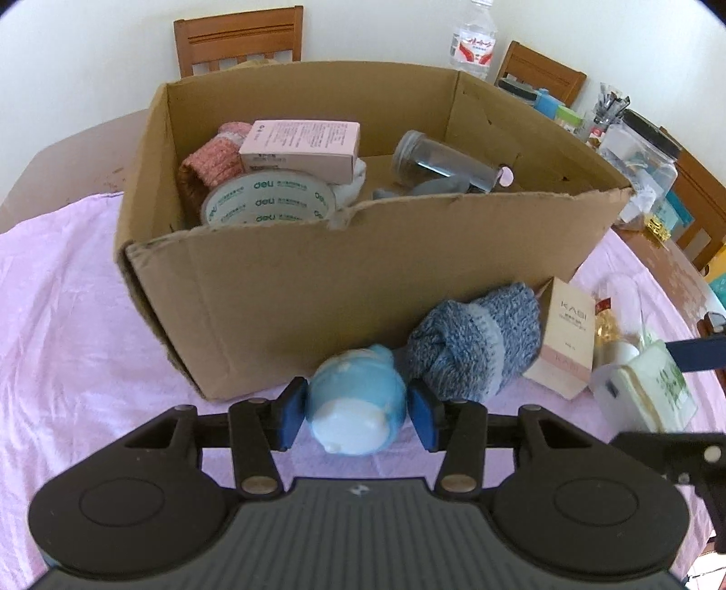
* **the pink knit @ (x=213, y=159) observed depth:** 20.7 centimetres
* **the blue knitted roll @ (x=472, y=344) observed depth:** 14.3 centimetres
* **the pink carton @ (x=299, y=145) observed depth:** 20.3 centimetres
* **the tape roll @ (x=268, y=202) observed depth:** 22.8 centimetres
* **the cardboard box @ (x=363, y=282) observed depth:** 12.1 centimetres
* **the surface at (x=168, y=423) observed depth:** 8.3 centimetres
